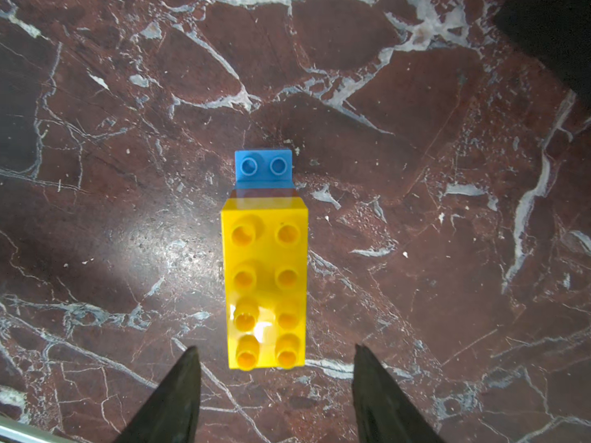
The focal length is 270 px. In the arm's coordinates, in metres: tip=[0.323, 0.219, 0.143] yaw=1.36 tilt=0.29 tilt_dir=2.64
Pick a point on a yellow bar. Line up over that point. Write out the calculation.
Yellow bar: at (267, 286)
Going straight down, the gripper lands at: (275, 336)
Offset right in the image: about -0.003 m
Offset up in the image: about 0.020 m
Image right, in the arm's axes = (cos(yaw), sin(yaw)) = (cos(1.36), sin(1.36)) = (0.209, 0.978)
Image up, in the arm's axes = (-sin(yaw), cos(yaw)) = (-0.978, 0.209)
Move = offset right * image right + offset up * image up = -0.003 * (0.209, 0.978) + 0.020 * (-0.978, 0.209) = (-0.020, 0.001) m
New position = tip + move = (0.323, 0.219) + (-0.020, 0.001) = (0.303, 0.220) m
Length of the move = sqrt((-0.020)^2 + 0.001^2) = 0.02002 m
Lined up already (within 0.02 m)? 0.02002 >= 0.02, so no
